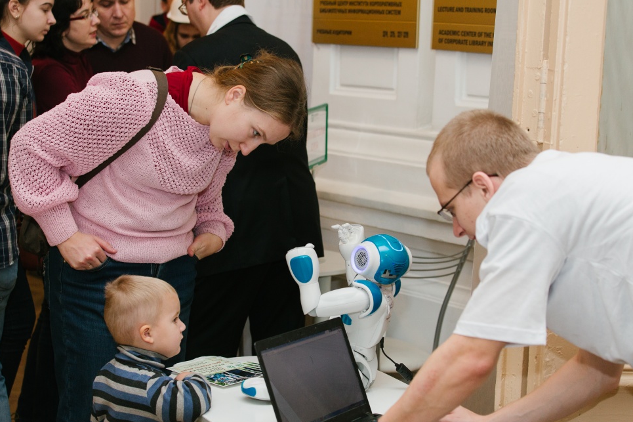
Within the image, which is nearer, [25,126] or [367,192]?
[25,126]

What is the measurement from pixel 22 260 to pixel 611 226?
232cm

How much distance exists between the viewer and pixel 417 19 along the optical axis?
3.04 m

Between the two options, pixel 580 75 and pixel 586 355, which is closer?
pixel 586 355

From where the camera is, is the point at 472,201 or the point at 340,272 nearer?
the point at 472,201

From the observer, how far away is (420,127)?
312cm

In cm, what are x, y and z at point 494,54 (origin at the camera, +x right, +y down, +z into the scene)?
(47, -41, 195)

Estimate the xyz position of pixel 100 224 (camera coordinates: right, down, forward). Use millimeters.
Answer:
(-522, 33, 1809)

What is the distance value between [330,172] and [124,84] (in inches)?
71.0

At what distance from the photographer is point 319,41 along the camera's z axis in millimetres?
3407

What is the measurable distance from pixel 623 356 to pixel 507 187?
14.0 inches

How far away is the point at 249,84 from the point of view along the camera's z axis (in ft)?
5.69

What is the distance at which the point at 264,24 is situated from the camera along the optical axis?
311cm

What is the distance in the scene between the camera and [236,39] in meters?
2.46

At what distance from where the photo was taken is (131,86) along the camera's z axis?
1.71 metres

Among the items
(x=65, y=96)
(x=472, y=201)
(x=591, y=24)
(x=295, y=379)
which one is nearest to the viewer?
(x=472, y=201)

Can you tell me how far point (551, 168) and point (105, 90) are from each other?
3.38 feet

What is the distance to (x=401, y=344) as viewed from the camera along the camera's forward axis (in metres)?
2.84

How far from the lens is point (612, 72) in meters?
1.97

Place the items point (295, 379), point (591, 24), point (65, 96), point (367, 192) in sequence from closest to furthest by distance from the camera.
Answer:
point (295, 379) → point (591, 24) → point (65, 96) → point (367, 192)

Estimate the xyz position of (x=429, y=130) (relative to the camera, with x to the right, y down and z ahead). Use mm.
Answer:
(470, -332, 3098)

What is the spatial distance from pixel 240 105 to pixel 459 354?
851mm

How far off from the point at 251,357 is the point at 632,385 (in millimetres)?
1018
